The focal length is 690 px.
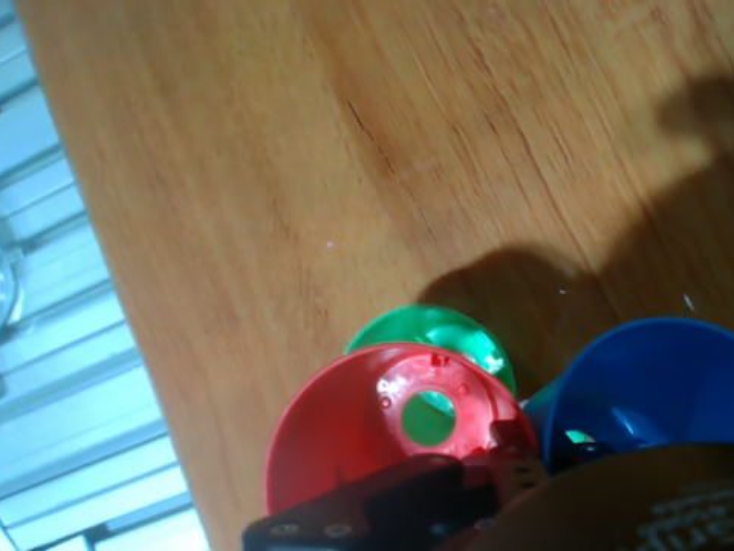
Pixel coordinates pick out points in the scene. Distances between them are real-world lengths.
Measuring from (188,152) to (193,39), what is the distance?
0.214ft

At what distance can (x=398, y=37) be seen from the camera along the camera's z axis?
37.5 cm

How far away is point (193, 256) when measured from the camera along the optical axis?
41.0cm

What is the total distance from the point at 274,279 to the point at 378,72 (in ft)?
0.421

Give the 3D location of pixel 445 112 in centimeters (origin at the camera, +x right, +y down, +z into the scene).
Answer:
(4.2, -8.7, 36.8)

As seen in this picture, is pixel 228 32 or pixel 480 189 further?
pixel 228 32

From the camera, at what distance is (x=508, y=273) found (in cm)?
35.9

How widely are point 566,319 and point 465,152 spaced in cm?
10.2

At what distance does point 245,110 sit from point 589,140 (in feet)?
0.629

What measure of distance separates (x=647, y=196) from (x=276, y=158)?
0.661 feet

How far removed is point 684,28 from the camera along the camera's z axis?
33.4cm

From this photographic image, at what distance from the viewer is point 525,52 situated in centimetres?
35.6

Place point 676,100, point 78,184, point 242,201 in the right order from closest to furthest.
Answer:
1. point 676,100
2. point 242,201
3. point 78,184

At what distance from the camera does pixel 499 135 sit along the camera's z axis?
360 mm

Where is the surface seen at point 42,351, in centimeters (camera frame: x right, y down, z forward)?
(-19.9, 4.7, 44.1)

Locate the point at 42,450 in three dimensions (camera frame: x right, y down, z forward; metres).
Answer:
(-0.199, 0.108, 0.440)

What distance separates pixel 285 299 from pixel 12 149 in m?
0.204

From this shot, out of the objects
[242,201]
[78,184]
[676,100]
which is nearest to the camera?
[676,100]

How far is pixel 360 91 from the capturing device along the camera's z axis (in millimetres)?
381

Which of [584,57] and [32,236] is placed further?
[32,236]

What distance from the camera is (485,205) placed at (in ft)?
1.188

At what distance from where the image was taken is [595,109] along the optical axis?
34.6 centimetres

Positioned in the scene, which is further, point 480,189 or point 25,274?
point 25,274
